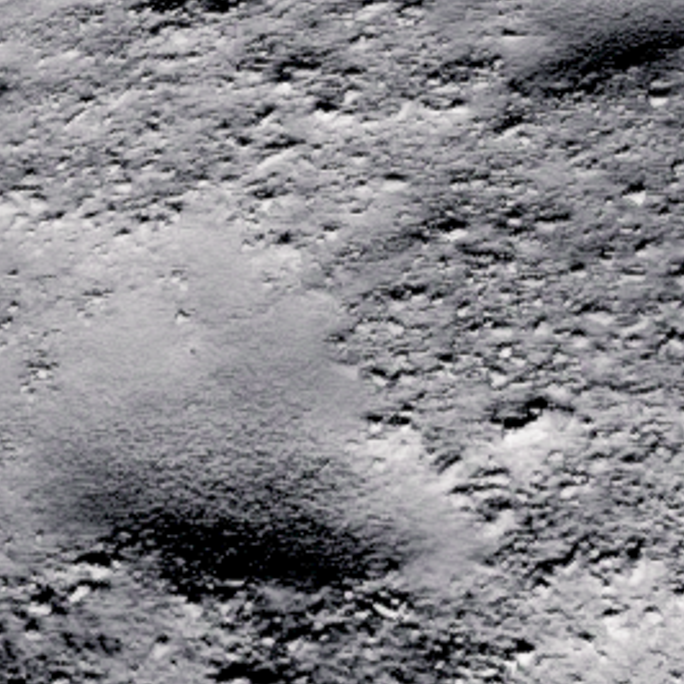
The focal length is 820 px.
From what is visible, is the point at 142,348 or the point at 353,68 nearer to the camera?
the point at 142,348

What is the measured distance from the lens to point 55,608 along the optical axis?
2528mm

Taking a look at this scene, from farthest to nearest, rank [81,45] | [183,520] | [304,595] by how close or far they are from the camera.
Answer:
[81,45]
[183,520]
[304,595]

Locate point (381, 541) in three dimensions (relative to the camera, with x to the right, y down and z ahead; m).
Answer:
(0.09, 0.59, 2.51)

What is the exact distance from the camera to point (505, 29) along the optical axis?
3.74 m

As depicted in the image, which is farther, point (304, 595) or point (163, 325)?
point (163, 325)

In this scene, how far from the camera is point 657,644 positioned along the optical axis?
89.5 inches

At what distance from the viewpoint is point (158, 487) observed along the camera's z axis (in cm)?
272

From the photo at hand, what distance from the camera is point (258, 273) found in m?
3.17

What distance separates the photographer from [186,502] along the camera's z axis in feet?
8.78

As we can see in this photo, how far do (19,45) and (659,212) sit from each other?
332cm

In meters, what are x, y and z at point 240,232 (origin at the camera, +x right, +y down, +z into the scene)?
(-0.43, -0.45, 3.29)

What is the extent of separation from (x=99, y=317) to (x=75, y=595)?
3.58 ft

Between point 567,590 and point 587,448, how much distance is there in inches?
16.3

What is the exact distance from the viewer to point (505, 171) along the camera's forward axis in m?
3.26

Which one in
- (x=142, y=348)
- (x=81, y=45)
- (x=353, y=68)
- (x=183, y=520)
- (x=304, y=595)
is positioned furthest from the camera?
(x=81, y=45)

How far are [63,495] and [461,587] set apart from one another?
4.37ft

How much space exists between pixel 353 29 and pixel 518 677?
2.88 m

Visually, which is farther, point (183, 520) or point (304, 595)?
point (183, 520)

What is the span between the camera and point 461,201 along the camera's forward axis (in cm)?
321

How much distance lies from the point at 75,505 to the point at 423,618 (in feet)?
3.89

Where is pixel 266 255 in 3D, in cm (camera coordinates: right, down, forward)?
(-32, -34, 321)

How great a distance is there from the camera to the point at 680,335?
2.71 metres
